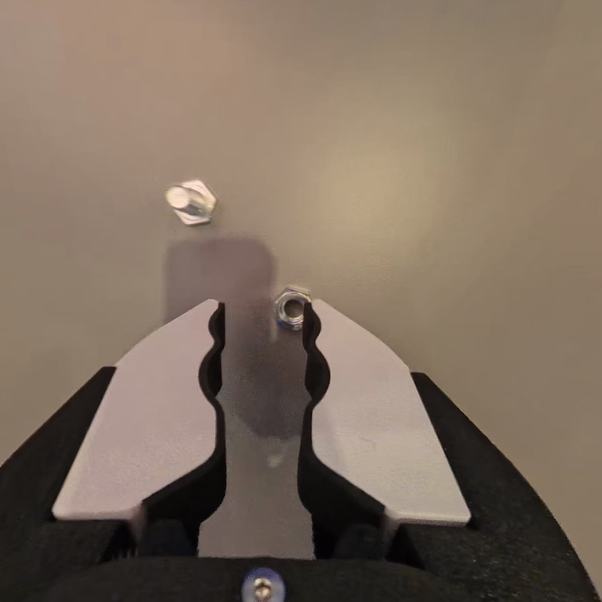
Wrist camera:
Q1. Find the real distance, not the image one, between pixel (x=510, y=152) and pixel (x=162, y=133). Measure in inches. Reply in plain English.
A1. The distance separating pixel (x=510, y=152) and pixel (x=162, y=133) is roughly 5.5 inches.

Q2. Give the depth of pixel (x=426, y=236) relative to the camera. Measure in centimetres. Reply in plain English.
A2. Pixel (x=426, y=236) is at a depth of 16.7 centimetres.

